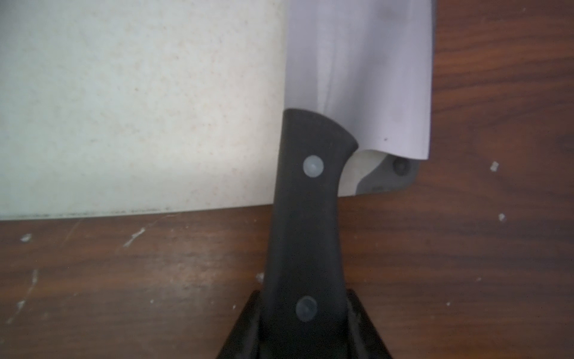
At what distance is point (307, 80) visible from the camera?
9.2 cm

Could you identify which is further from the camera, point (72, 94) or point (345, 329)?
point (72, 94)

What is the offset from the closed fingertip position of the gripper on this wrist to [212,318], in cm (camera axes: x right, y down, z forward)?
(-4.1, 1.3, 0.4)

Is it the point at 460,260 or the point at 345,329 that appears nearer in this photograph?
the point at 345,329

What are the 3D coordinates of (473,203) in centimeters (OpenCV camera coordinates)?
(9.5, 1.1, 10.6)

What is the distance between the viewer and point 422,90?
3.96 inches

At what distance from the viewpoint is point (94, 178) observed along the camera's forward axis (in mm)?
91

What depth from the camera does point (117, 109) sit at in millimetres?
93

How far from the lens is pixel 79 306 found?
9.6 cm

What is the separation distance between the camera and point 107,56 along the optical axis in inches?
3.71

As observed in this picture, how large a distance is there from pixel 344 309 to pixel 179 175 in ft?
0.280

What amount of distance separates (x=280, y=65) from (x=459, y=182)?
0.108m

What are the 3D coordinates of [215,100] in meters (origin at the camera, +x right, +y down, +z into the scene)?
(-0.037, -0.035, 0.095)

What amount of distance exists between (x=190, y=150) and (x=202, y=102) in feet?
0.071

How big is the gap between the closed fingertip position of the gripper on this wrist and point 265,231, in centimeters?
3.1

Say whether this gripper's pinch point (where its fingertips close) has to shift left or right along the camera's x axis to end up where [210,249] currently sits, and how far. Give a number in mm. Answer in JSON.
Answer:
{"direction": "left", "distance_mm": 41}

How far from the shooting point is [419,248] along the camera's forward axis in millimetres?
104

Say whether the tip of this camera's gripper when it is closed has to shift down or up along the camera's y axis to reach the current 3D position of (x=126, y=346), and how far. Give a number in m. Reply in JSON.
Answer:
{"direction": "down", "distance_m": 0.024}

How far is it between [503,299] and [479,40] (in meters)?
0.130

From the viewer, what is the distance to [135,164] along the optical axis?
91 mm

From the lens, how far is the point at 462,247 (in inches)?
4.14

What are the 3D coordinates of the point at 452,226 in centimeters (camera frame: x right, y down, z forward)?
(8.3, 2.2, 10.5)

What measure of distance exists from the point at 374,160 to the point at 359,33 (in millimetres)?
56

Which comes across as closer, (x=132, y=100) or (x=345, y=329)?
(x=345, y=329)

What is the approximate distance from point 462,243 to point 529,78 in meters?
0.093
